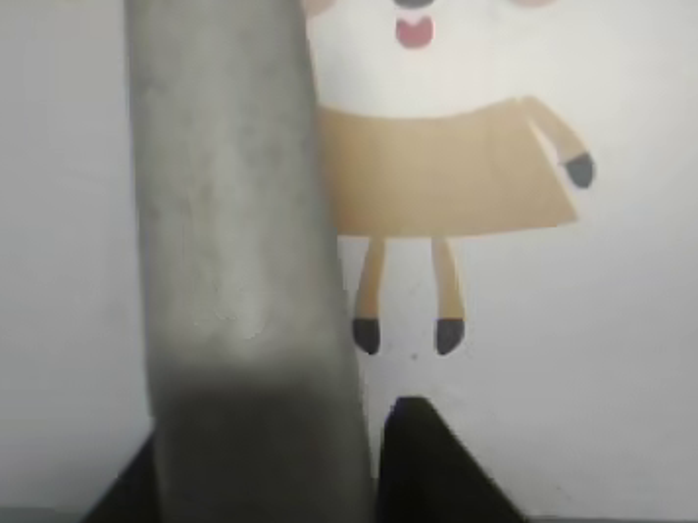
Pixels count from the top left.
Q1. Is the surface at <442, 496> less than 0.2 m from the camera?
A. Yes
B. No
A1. A

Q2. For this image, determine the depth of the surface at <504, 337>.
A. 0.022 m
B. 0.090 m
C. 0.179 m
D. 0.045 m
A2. C

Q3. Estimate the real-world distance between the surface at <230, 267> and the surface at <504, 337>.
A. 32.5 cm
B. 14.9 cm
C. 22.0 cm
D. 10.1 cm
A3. D

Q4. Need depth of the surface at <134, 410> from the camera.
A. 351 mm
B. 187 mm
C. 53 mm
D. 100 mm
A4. B

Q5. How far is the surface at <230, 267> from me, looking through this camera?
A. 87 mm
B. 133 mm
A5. A

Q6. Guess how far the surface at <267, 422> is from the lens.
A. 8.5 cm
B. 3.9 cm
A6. A

